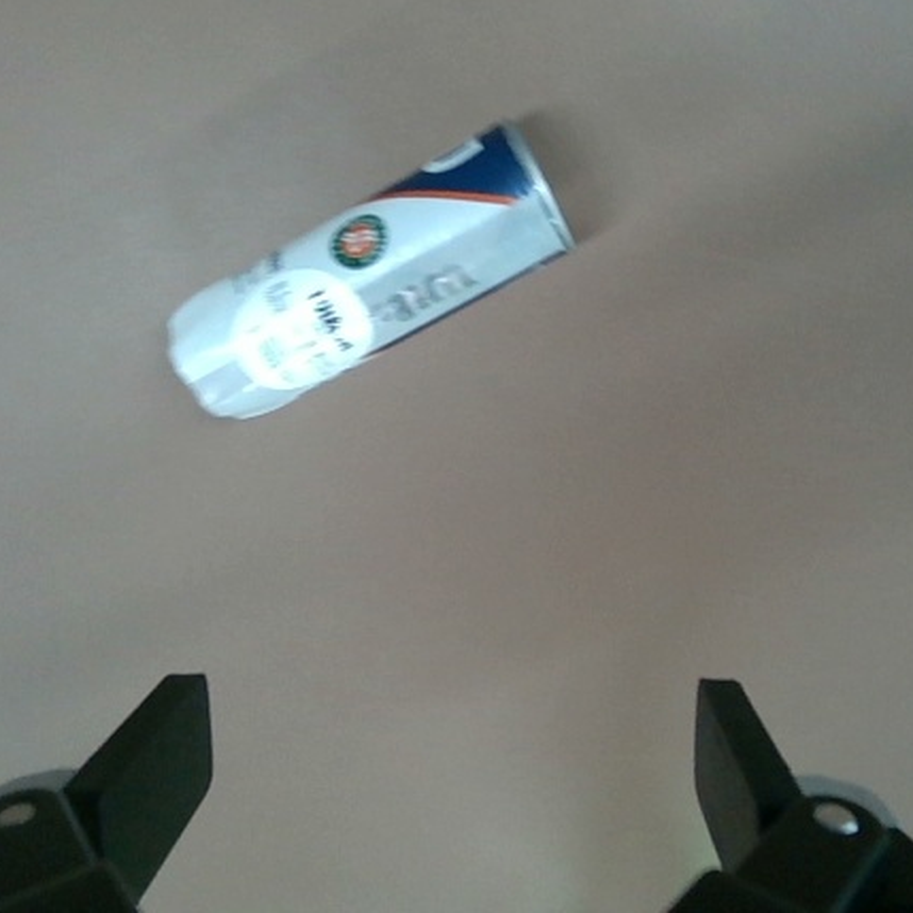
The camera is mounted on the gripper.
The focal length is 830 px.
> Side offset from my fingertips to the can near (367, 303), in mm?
58 left
